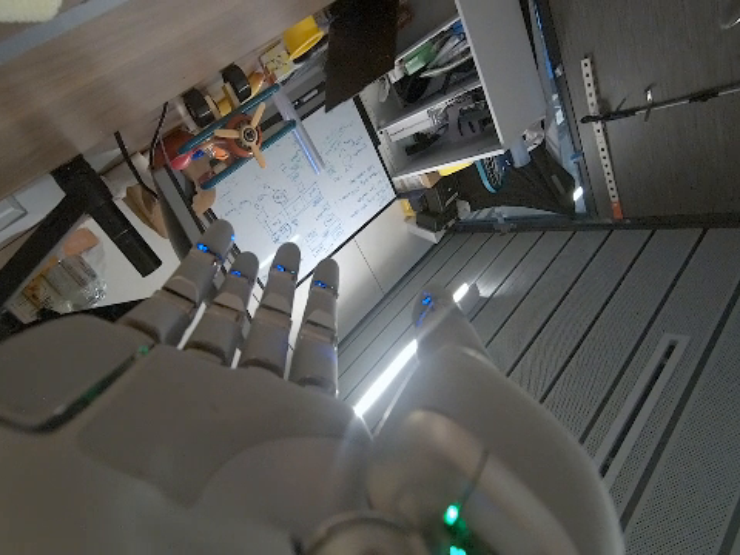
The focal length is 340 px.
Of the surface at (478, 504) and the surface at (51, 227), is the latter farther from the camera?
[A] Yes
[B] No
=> A
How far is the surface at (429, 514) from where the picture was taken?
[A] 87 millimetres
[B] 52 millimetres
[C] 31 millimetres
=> B
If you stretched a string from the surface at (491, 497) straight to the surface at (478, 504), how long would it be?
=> 2 millimetres.
